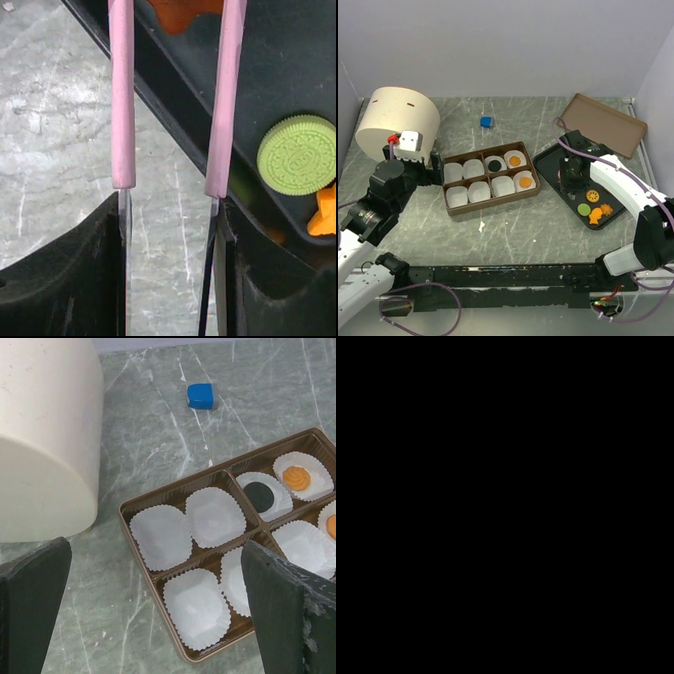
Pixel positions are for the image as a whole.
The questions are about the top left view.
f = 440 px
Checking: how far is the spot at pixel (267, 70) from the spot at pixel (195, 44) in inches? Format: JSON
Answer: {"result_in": 1.5}
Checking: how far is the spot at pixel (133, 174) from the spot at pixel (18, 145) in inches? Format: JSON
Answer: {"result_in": 5.0}
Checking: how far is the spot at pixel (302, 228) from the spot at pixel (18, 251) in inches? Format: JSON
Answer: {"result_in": 6.7}
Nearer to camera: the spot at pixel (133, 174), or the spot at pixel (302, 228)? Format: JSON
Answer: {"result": "spot at pixel (133, 174)"}
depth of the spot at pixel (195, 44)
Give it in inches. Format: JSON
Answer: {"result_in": 7.9}
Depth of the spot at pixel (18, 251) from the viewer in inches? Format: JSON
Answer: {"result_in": 10.8}
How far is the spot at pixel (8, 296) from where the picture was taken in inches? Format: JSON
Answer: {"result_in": 2.7}
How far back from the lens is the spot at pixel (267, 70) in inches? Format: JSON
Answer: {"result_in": 8.1}
